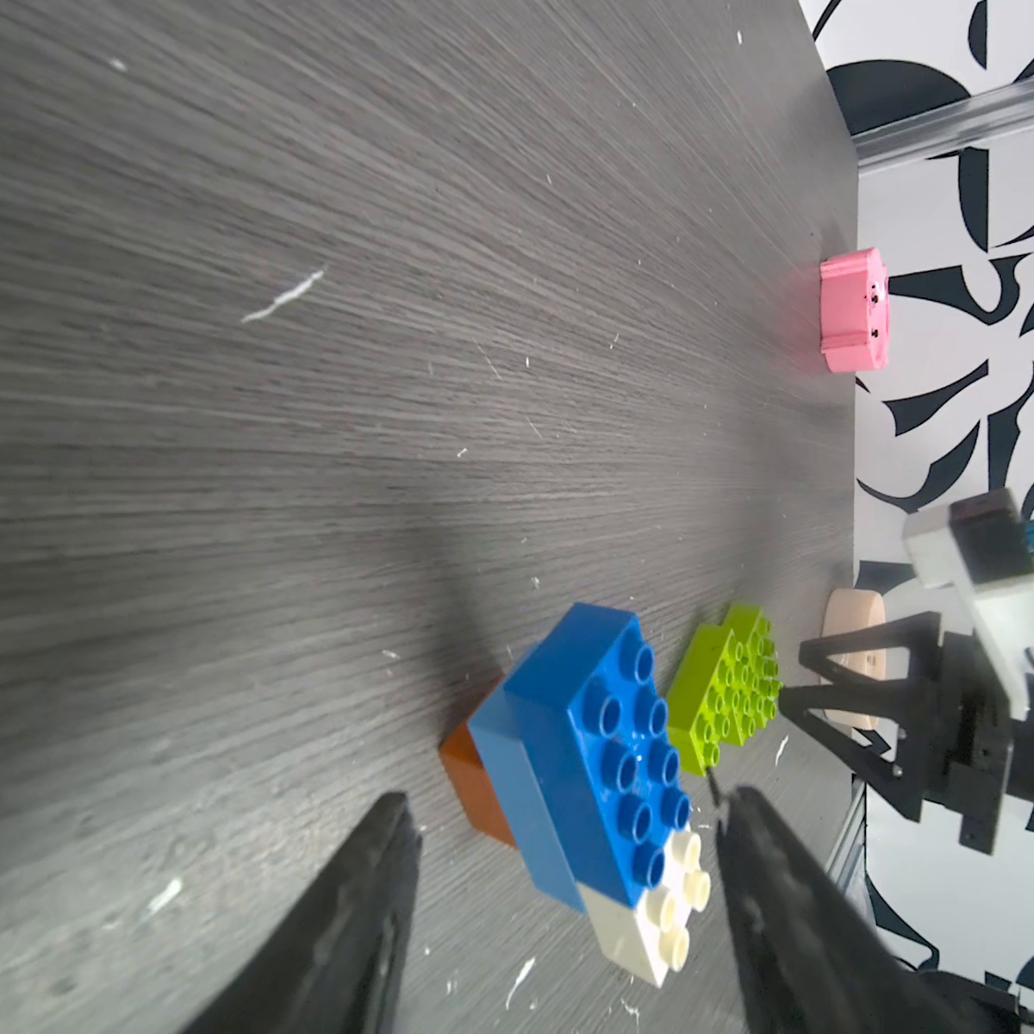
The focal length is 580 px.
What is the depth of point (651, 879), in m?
0.144
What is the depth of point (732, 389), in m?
0.350
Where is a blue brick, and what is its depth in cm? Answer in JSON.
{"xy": [586, 705], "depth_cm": 12.5}
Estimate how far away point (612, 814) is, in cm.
13.4
